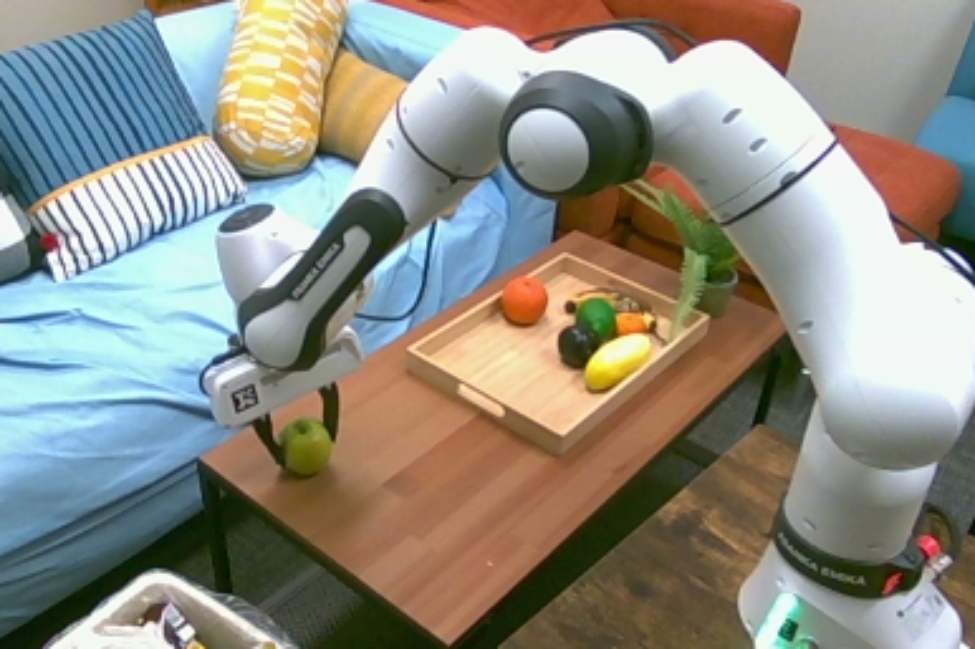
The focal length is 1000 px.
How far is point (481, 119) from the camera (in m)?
0.879
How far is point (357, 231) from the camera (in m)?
0.952
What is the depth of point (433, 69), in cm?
89.9
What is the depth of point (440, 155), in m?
0.909
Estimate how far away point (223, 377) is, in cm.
118.7
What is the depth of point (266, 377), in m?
1.219
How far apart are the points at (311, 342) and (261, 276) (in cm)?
13.4
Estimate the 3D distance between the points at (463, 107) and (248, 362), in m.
0.462
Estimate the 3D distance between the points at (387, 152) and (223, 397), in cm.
40.6
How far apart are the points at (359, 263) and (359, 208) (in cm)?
5.6
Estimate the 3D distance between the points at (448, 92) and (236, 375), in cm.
46.9
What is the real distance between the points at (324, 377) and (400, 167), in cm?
39.8
